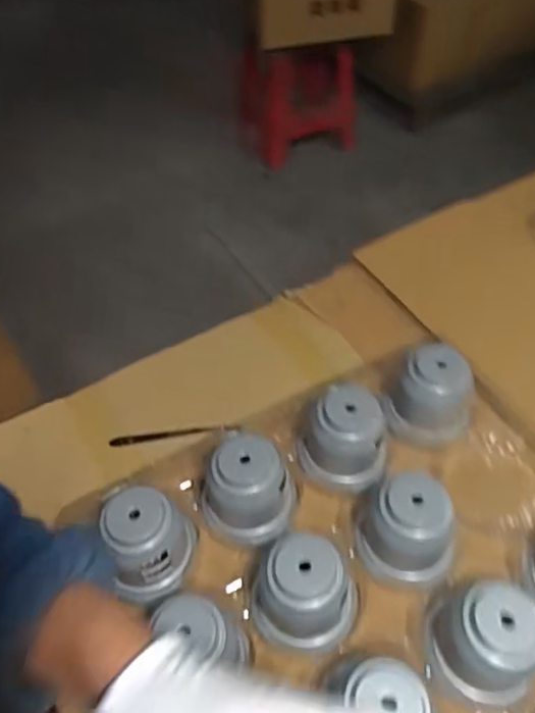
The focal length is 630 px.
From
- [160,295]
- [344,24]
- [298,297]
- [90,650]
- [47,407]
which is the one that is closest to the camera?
[90,650]

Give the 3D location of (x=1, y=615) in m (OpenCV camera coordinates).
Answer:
(-0.127, 0.124, 0.305)

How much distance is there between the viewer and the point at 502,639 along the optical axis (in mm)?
464

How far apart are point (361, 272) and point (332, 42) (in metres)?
1.28

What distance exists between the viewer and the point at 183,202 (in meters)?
2.20

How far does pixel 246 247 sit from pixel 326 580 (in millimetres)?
1656

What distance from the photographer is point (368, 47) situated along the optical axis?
2.33m

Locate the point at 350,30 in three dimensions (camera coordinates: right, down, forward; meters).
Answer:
(0.241, -0.952, 1.797)

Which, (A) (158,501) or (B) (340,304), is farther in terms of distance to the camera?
(B) (340,304)

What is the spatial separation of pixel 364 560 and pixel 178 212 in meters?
1.82

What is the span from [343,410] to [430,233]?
0.37 metres

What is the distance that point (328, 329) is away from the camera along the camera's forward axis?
0.75 meters

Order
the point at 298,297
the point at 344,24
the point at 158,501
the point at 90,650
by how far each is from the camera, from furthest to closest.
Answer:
the point at 344,24 → the point at 298,297 → the point at 158,501 → the point at 90,650

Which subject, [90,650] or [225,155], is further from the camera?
[225,155]

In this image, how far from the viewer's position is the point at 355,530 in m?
0.59

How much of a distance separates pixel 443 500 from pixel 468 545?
89mm

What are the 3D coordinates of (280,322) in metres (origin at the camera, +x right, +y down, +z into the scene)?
(0.016, -0.041, 0.761)

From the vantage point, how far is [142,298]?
78.23 inches

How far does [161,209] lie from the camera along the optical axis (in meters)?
2.27

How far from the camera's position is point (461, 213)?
0.86 metres

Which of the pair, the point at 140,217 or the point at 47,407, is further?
the point at 140,217

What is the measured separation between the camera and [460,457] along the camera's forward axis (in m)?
0.64

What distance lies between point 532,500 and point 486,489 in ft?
0.14
